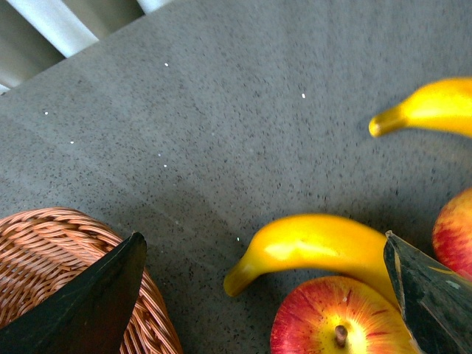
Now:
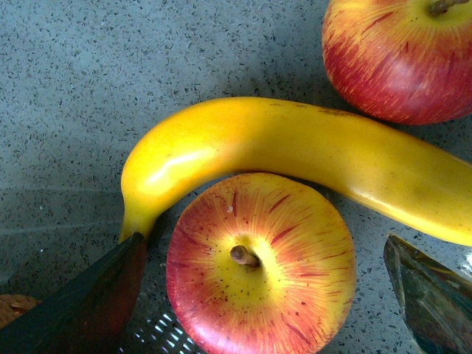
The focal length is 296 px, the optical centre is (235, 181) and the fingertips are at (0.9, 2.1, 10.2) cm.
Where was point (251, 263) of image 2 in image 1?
[344, 341]
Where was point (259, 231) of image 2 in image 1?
[361, 324]
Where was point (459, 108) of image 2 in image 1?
out of view
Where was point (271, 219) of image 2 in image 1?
[372, 320]
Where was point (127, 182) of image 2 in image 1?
[260, 240]
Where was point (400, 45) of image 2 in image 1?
out of view
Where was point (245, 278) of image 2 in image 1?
[334, 350]
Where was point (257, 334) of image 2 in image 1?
out of view
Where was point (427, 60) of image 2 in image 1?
out of view
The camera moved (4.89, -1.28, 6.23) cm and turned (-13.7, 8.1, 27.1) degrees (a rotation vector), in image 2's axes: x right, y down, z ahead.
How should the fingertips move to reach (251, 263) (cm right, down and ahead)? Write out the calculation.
Match in image 1: (344, 341)
Lens distortion: small
Corrected for the turn = (344, 341) rotated by (13.7, -8.1, -27.1) degrees = (332, 207)
Disparity in x = 332 − 251 = 81 px
Pixels from centre = 332 − 235 = 97 px
Depth = (focal length × move right − pixels from centre × move ahead) / disparity = (296 × 4.89 − 97 × 6.23) / 81 = (1447.44 − 604.31) / 81 = 843.13 / 81 = 10.4 cm
Right of the camera = (x − centre x) × depth / focal length = (251 − 235) × 10.4 / 296 = 0.6 cm
Down from the camera = (y − centre y) × depth / focal length = (263 − 181) × 10.4 / 296 = 2.9 cm
Offset = (right, down, depth) − fingertips = (0.6, 2.9, 10.4) − (0.9, 2.1, 10.2) = (-0.3, 0.8, 0.2) cm
Between the fingers? yes
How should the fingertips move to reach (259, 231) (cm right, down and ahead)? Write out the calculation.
Match in image 1: (361, 324)
Lens distortion: small
Corrected for the turn = (361, 324) rotated by (13.7, -8.1, -27.1) degrees = (339, 187)
Disparity in x = 339 − 259 = 80 px
Pixels from centre = 339 − 235 = 104 px
Depth = (focal length × move right − pixels from centre × move ahead) / disparity = (296 × 4.89 − 104 × 6.23) / 80 = (1447.44 − 647.92) / 80 = 799.52 / 80 = 10.0 cm
Right of the camera = (x − centre x) × depth / focal length = (259 − 235) × 10.0 / 296 = 0.8 cm
Down from the camera = (y − centre y) × depth / focal length = (231 − 181) × 10.0 / 296 = 1.7 cm
Offset = (right, down, depth) − fingertips = (0.8, 1.7, 10.0) − (0.9, 2.1, 10.2) = (-0.1, -0.4, -0.2) cm
Between the fingers? yes
